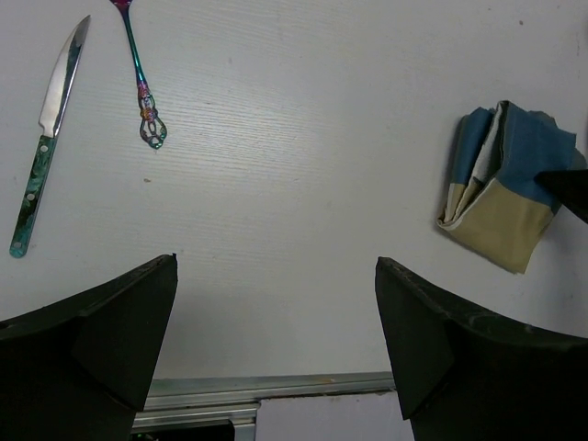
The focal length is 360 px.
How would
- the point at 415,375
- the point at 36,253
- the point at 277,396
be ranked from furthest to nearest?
the point at 277,396
the point at 36,253
the point at 415,375

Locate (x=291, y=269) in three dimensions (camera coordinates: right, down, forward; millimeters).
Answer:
(5, 52, 414)

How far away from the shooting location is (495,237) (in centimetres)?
46.3

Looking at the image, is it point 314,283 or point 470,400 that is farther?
point 314,283

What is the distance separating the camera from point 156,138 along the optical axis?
0.363 meters

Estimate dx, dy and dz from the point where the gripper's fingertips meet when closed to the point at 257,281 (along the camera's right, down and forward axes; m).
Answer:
(-0.027, 0.048, 0.255)

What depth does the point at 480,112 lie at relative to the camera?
43.0 centimetres

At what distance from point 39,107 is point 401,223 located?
0.408m

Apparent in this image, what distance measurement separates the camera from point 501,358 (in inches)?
2.36

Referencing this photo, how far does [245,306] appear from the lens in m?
0.402

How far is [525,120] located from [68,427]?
0.502 metres

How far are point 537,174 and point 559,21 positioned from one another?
234 mm

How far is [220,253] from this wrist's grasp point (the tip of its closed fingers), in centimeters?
25.0

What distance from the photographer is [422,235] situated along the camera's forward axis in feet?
1.515

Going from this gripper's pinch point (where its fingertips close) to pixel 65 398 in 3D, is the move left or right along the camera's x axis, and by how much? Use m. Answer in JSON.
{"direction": "left", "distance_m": 0.043}

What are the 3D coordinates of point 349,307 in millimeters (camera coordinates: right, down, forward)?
(76, 101, 439)

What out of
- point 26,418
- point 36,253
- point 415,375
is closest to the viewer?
point 26,418

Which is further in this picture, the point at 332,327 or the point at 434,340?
the point at 332,327

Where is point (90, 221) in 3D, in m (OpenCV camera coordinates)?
(-0.193, -0.002, 0.352)

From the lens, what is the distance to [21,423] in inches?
2.72

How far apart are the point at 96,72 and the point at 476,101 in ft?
1.477

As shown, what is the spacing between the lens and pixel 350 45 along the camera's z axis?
0.415 meters

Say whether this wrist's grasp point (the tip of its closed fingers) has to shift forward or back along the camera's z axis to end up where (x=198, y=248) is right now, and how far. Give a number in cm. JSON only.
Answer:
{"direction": "forward", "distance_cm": 23.4}

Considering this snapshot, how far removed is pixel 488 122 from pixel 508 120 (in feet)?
0.068

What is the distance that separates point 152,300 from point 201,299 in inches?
10.73

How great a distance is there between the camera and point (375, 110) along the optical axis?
0.429m

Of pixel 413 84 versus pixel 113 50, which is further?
pixel 413 84
